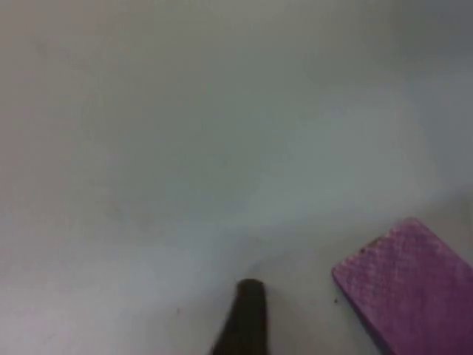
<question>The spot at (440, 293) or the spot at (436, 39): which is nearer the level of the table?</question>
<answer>It's the spot at (436, 39).</answer>
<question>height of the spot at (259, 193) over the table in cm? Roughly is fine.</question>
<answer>It's 0 cm up.</answer>
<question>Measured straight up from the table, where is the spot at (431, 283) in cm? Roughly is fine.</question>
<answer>It's 2 cm up.</answer>
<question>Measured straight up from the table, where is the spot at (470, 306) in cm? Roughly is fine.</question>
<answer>Its height is 3 cm.</answer>
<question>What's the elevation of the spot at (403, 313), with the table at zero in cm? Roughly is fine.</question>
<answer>It's 2 cm up.</answer>
